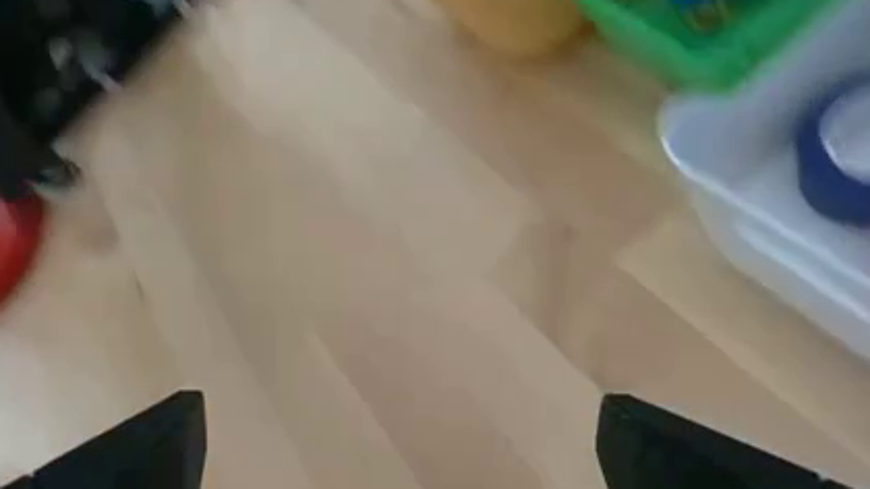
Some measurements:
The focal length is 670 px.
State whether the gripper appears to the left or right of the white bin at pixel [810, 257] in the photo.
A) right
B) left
B) left
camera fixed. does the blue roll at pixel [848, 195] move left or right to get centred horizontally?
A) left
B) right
A) left
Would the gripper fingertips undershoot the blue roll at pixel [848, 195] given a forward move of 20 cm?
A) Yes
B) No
B) No
